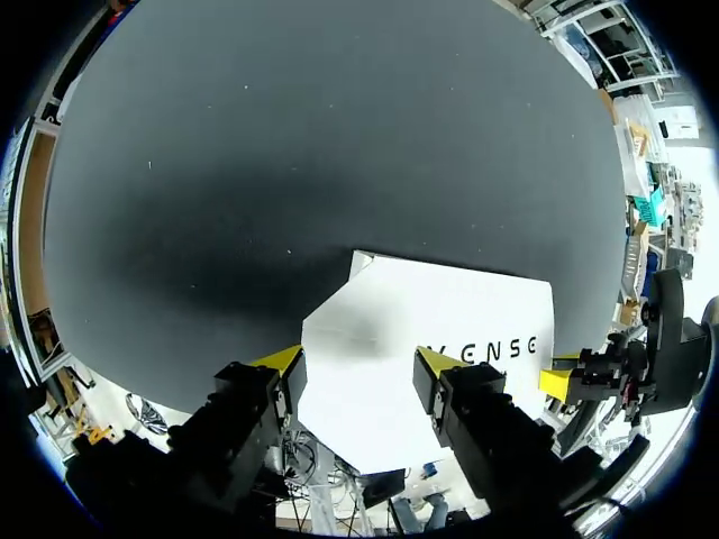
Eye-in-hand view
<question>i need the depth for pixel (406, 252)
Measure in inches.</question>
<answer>7.4 inches</answer>
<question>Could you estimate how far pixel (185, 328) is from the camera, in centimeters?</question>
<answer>16.0 centimeters</answer>
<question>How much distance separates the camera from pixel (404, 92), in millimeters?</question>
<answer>169 millimeters</answer>
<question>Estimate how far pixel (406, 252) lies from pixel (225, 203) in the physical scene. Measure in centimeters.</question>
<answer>14.8 centimeters</answer>
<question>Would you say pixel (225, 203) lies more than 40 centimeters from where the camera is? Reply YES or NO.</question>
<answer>NO</answer>
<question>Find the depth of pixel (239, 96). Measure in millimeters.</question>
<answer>143 millimeters</answer>
